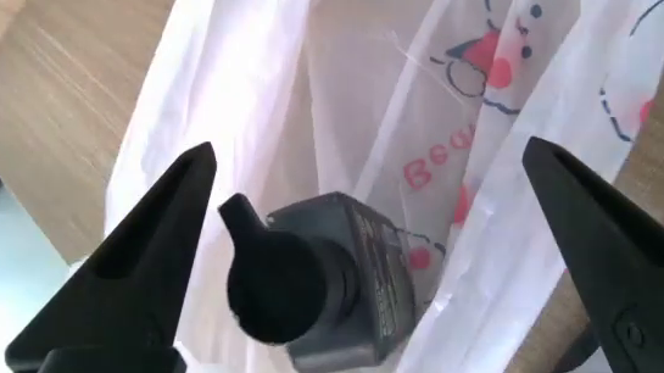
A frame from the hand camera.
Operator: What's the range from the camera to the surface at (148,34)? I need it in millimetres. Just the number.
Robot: 302
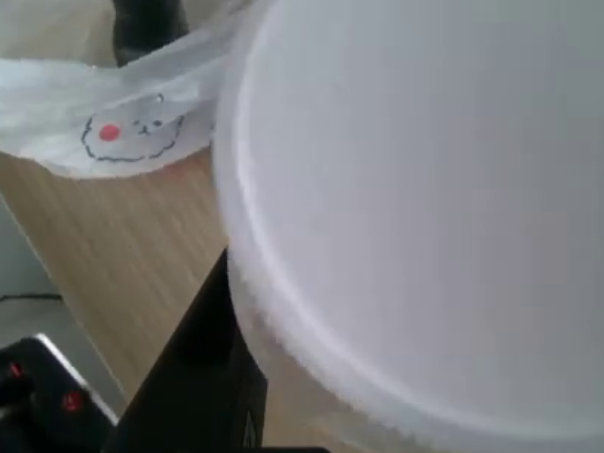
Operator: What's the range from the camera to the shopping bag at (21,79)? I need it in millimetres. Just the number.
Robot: 288
